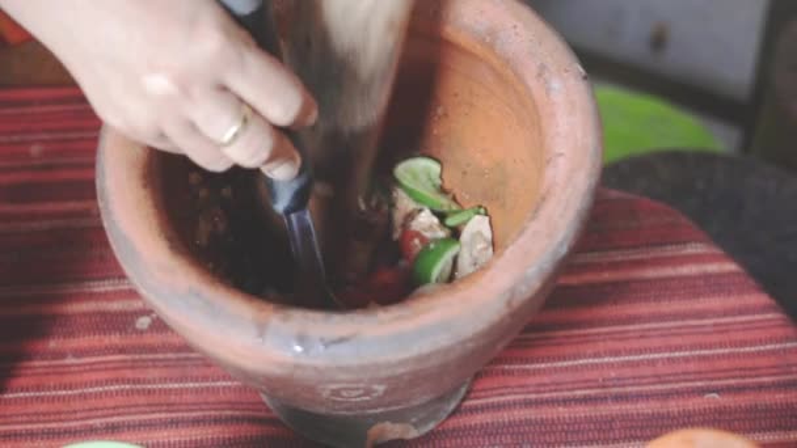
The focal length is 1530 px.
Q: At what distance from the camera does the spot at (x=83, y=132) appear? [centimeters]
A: 95.1 cm
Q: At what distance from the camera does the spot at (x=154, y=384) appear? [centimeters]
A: 83.5 cm
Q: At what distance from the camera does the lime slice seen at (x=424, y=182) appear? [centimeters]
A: 84.8 cm
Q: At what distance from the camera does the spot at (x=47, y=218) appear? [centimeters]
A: 90.9 cm
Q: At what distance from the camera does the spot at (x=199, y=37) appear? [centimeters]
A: 64.2 cm
